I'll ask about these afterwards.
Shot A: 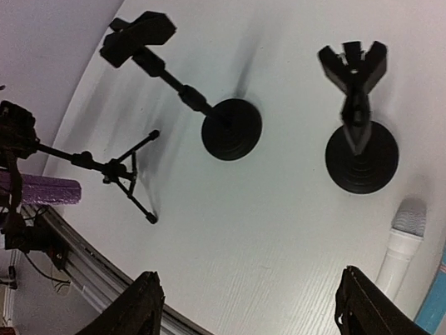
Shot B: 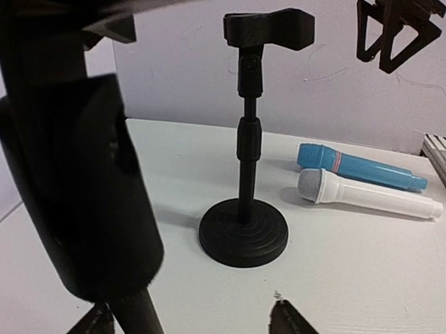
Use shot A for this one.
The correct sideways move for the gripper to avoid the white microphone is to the left.
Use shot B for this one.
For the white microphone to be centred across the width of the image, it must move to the left.
